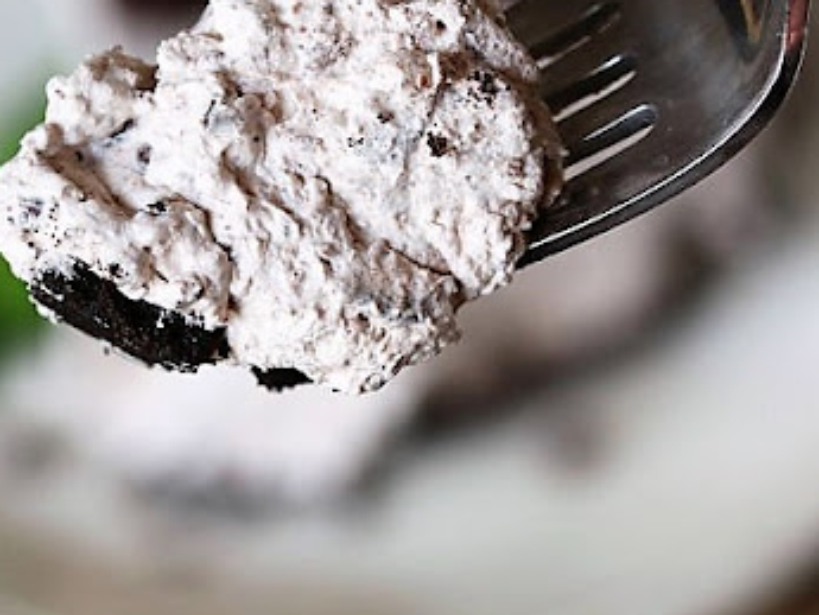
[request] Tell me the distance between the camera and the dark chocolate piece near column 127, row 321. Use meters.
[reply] 0.271
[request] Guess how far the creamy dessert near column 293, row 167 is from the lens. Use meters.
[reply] 0.273
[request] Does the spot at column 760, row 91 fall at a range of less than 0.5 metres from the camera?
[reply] yep
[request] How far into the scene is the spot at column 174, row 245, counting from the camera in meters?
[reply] 0.269
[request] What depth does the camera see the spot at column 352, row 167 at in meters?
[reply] 0.274
